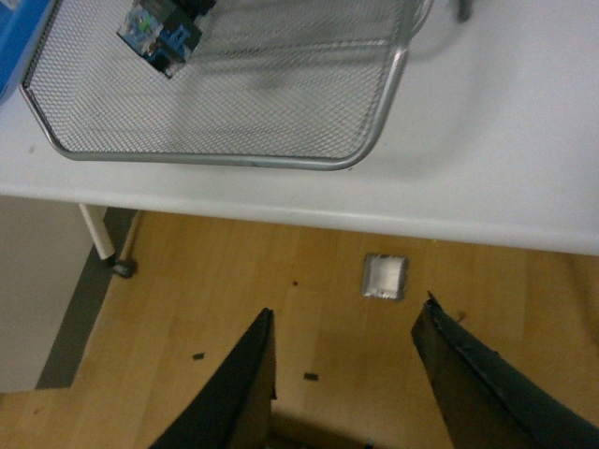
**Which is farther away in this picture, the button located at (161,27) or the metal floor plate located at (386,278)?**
The metal floor plate.

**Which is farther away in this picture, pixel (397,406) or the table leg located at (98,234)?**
The table leg located at (98,234).

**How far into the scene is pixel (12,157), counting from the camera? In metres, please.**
0.440 m.

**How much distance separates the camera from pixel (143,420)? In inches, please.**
41.1 in.

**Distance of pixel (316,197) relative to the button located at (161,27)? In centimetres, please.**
15.1 cm.

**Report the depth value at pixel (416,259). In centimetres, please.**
93.8 cm.

